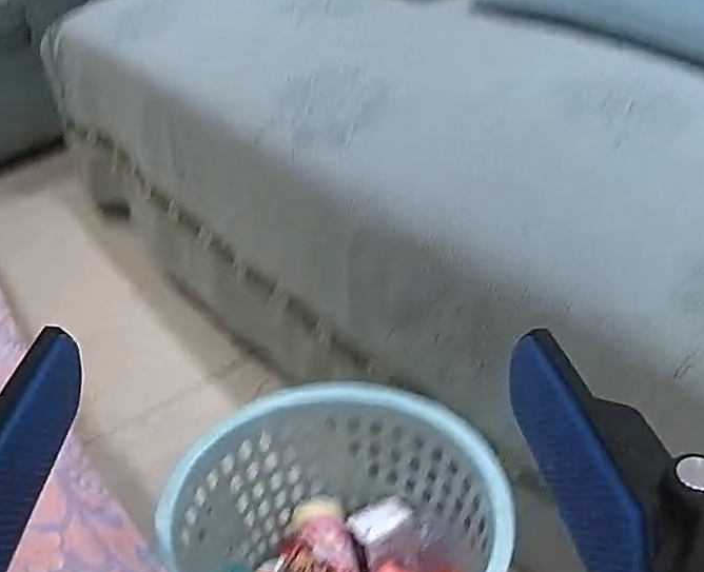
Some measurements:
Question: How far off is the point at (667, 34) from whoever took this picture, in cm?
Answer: About 63cm from the camera.

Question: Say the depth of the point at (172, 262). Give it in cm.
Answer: It's about 101cm away.

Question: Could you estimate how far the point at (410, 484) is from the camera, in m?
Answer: That's 0.60m.

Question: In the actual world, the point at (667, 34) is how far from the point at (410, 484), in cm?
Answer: Close to 55cm.

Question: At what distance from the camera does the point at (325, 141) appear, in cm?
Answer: Estimated at 60cm.

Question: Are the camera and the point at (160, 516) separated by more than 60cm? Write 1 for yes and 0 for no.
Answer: 0

